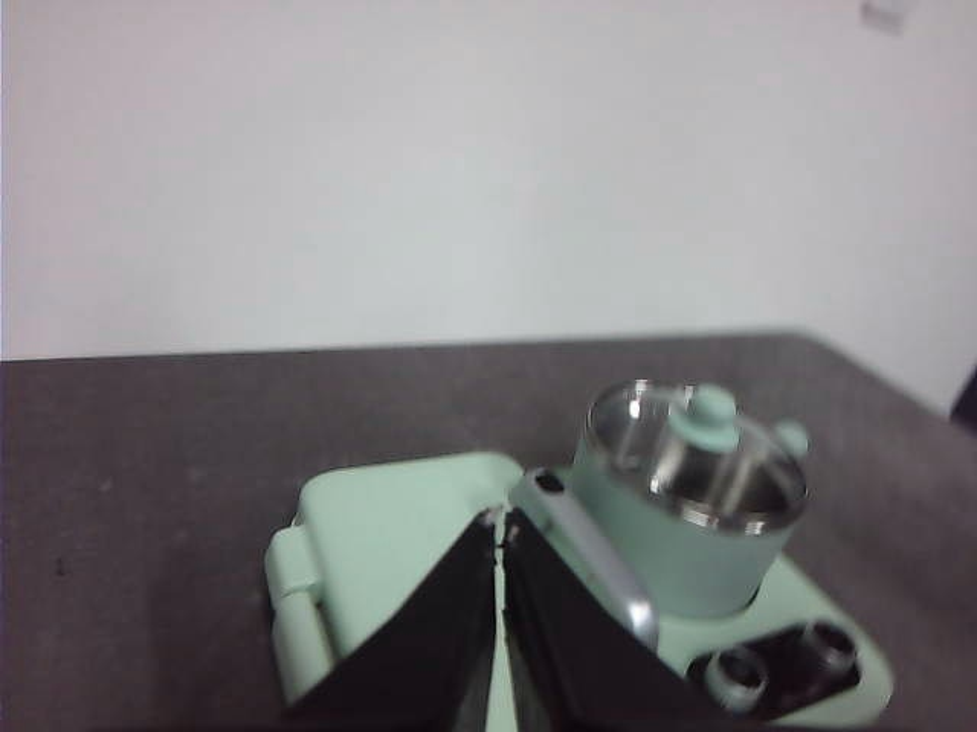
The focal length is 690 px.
From the lens, the flat griddle cover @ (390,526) is about 439 mm away.
The forward offset of the steamer from the gripper's fingertips along the gripper's axis is 260 mm.
From the hand's current position, the flat griddle cover is to the left.
In the wrist camera frame, the gripper points at the steamer by going down.
